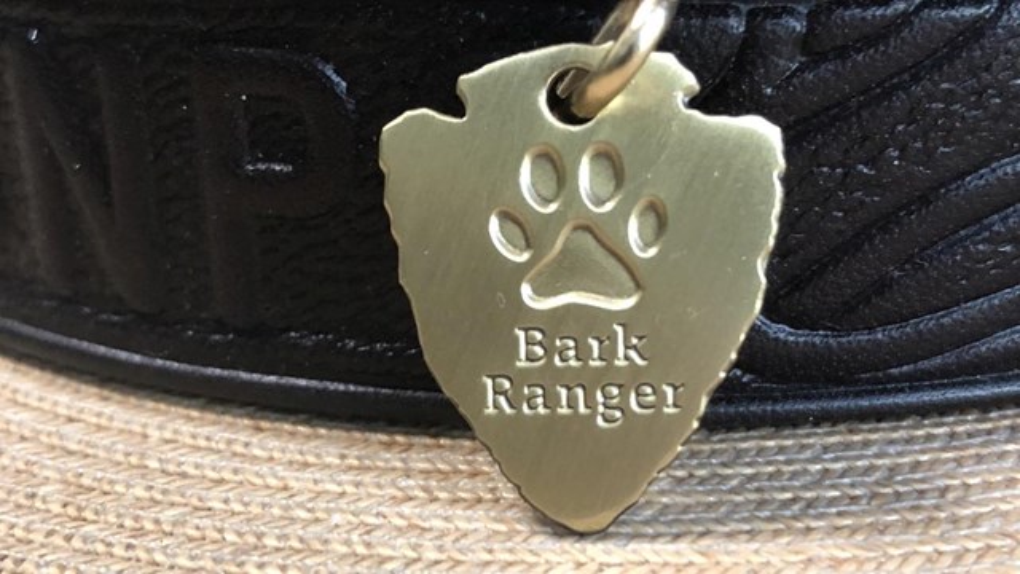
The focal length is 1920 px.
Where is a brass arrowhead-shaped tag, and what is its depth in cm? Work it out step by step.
Location: (582, 270)
Endpoints: (572, 45), (592, 528)
Size in pixels = sqrt((592 - 572)**2 + (528 - 45)**2) = 483 px
Real size ~ 3.8 cm
Distance = focal length * real size / size in pixels = 1920 * 3.8 / 483 = 15.1 cm
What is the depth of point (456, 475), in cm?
16.1
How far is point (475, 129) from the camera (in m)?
0.147
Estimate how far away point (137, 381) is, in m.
0.175
